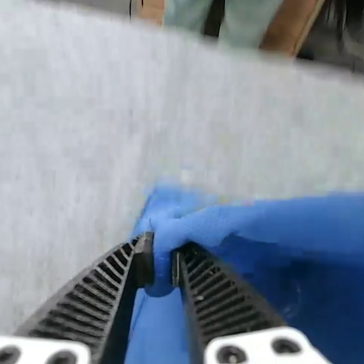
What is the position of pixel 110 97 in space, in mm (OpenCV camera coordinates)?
(-59, -70, 283)

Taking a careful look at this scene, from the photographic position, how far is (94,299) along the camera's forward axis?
9.2cm

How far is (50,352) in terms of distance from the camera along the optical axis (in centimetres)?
7.0

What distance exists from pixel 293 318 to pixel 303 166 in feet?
0.371

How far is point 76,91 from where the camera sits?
0.283 metres

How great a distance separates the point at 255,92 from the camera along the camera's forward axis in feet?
0.965

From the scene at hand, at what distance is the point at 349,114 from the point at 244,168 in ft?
0.346

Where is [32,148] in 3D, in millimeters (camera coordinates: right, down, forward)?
(-113, -25, 260)

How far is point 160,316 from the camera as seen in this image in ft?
0.683

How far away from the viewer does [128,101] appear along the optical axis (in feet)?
0.927

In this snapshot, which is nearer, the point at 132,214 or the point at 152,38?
the point at 132,214

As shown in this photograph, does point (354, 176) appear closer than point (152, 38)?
Yes

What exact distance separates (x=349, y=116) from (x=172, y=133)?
14.8cm

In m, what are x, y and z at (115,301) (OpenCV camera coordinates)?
(-0.018, 0.032, 0.092)

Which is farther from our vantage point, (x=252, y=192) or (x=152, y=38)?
(x=152, y=38)

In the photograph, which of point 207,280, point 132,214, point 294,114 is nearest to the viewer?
point 207,280

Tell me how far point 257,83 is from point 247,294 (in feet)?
0.787

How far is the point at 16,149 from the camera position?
0.848 ft

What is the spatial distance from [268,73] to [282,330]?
0.266 m

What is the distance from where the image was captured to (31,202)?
0.242 metres

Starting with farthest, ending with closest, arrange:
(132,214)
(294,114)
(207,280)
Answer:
(294,114) > (132,214) > (207,280)

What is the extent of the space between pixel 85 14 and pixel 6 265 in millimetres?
231

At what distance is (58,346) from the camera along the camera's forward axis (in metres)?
0.072
